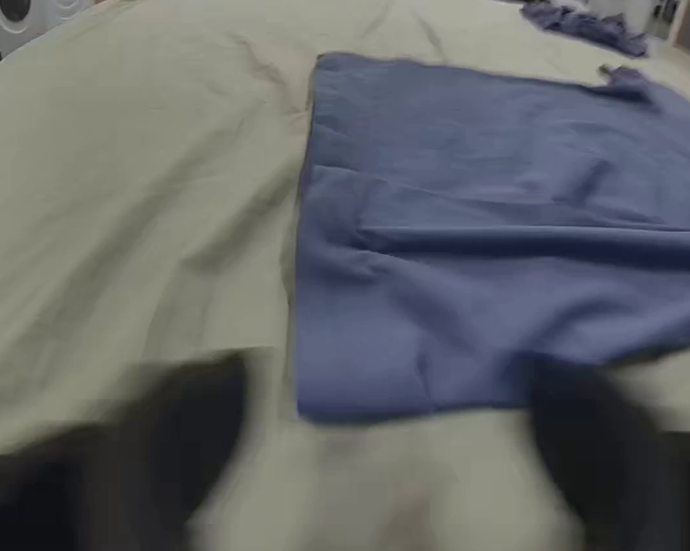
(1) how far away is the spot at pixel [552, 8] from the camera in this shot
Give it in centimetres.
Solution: About 59.0 cm.
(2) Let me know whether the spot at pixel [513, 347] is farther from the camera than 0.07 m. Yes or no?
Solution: yes
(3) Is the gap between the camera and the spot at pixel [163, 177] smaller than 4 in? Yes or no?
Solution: no
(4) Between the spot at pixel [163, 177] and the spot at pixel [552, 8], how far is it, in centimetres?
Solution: Somewhere around 87.8 cm.
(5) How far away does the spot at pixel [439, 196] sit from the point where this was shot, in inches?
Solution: Looks like 8.8 in.
